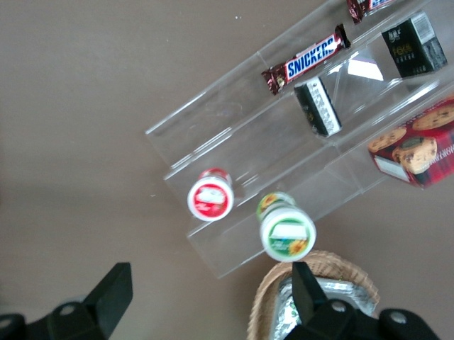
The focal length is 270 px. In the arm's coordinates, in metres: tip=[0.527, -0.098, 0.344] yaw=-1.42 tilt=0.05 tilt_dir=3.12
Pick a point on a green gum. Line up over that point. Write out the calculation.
Green gum: at (287, 232)
Where the gripper would land: (224, 186)
Error right in the image ≈ 0.066 m
Error up in the image ≈ -0.034 m
Image right, in the arm's axes = (cos(yaw), sin(yaw)) = (cos(-1.42), sin(-1.42)) = (0.150, -0.989)
Image up, in the arm's axes = (-sin(yaw), cos(yaw)) = (0.989, 0.150)
Move = error right × image right + error up × image up = 0.066 × (0.150, -0.989) + (-0.034) × (0.989, 0.150) = (-0.024, -0.070) m
New position = tip + move = (0.527, -0.098) + (-0.024, -0.070) = (0.503, -0.168) m
Length of the move = √((-0.024)² + (-0.070)²) = 0.074 m
Lined up before the move (within 0.02 m)? 0.074 ≥ 0.02, so no
